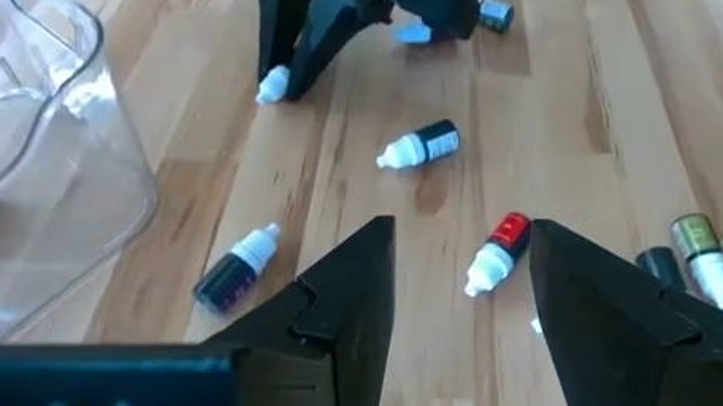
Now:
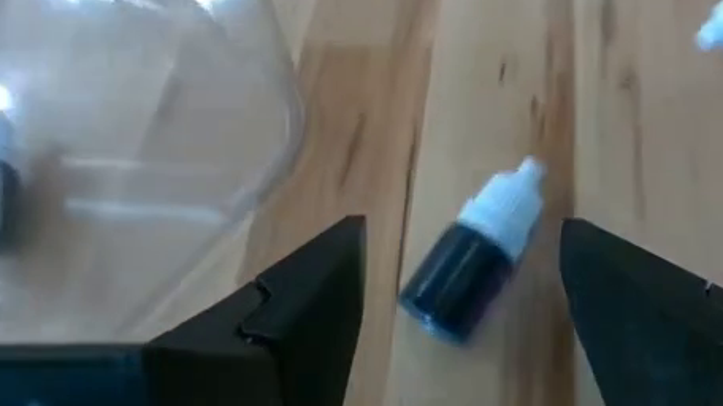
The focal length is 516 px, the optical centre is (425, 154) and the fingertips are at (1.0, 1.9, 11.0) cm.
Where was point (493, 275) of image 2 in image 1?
[244, 278]
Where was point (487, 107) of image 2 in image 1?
[264, 197]
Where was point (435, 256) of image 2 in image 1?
[214, 269]
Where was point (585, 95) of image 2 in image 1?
[318, 193]
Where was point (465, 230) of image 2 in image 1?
[232, 256]
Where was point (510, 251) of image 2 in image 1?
[254, 267]
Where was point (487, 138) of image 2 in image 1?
[261, 214]
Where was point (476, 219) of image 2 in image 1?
[238, 251]
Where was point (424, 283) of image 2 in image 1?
[205, 281]
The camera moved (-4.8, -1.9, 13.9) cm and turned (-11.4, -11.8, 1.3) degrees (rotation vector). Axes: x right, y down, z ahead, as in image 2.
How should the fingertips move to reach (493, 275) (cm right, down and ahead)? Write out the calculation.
In image 1: (244, 278)
Lens distortion: small
Corrected for the turn = (244, 278) rotated by (11.4, 11.8, -1.3) degrees = (362, 172)
Parallax in x = 362 − 493 = -131 px
Pixels from centre = 362 − 425 = -63 px
Depth = (focal length × move right − pixels from centre × move ahead) ÷ parallax = (516 × (-4.8) − (-63) × 13.9) ÷ (-131) = (-2476.8 − (-875.7)) ÷ (-131) = -1601.1 ÷ (-131) = 12.2 cm
Right of the camera = (x − centre x) × depth ÷ focal length = (493 − 425) × 12.2 ÷ 516 = 1.6 cm
Down from the camera = (y − centre y) × depth ÷ focal length = (275 − 154) × 12.2 ÷ 516 = 2.9 cm
Offset = (right, down, depth) − fingertips = (1.6, 2.9, 12.2) − (1.0, 1.9, 11.0) = (0.6, 1.0, 1.2) cm
Would closing now pinch that exact spot? maybe
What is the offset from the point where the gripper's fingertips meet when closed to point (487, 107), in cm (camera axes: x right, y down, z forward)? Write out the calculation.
In image 1: (264, 197)
Lens distortion: small
Corrected for the turn = (264, 197) rotated by (11.4, 11.8, -1.3) degrees = (375, 96)
Parallax in x = 375 − 487 = -112 px
Pixels from centre = 375 − 425 = -50 px
Depth = (focal length × move right − pixels from centre × move ahead) ÷ parallax = (516 × (-4.8) − (-50) × 13.9) ÷ (-112) = (-2476.8 − (-695)) ÷ (-112) = -1781.8 ÷ (-112) = 15.9 cm
Right of the camera = (x − centre x) × depth ÷ focal length = (487 − 425) × 15.9 ÷ 516 = 1.9 cm
Down from the camera = (y − centre y) × depth ÷ focal length = (107 − 154) × 15.9 ÷ 516 = -1.4 cm
Offset = (right, down, depth) − fingertips = (1.9, -1.4, 15.9) − (1.0, 1.9, 11.0) = (0.9, -3.3, 4.9) cm
Would closing now pinch that exact spot? no
